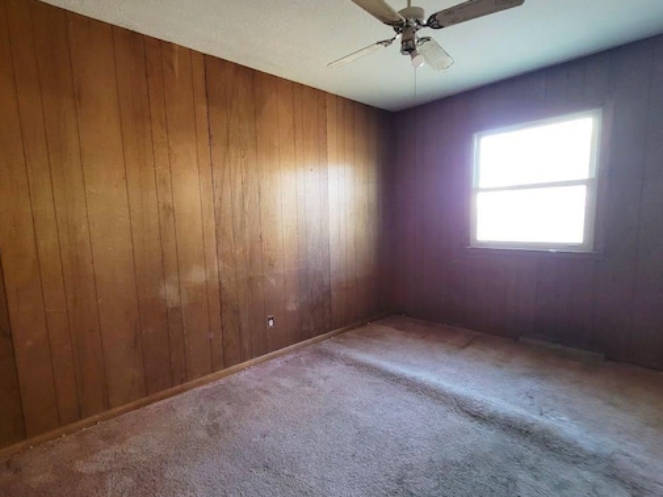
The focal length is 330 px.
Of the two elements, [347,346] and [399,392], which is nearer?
[399,392]

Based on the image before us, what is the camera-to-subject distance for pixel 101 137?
6.63 feet

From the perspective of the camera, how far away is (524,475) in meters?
1.64

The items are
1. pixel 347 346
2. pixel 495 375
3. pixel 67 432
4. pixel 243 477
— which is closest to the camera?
pixel 243 477

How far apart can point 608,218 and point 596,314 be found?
821 millimetres

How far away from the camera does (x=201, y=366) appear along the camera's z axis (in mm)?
2522

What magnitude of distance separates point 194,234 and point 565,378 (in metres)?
3.05

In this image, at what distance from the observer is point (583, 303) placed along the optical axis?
309 centimetres

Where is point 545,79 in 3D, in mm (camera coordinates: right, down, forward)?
(1888, -1503, 3194)

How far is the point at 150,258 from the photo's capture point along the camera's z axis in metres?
2.25

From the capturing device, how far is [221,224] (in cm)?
263

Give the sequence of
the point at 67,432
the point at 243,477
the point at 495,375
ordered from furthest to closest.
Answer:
the point at 495,375
the point at 67,432
the point at 243,477

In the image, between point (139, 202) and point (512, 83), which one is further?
point (512, 83)

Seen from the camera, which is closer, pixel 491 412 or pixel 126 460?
pixel 126 460

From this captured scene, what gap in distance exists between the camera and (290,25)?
2.23 meters

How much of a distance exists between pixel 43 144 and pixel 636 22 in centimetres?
392

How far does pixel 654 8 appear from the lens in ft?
7.70

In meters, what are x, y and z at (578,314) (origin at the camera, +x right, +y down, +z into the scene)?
(2.18, 0.60, 3.11)

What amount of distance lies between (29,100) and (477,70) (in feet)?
11.1

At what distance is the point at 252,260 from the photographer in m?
2.87

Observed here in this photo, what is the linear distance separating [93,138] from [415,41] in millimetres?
2018

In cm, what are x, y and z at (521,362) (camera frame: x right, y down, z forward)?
(161, 99, 293)

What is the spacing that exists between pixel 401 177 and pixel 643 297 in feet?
8.26
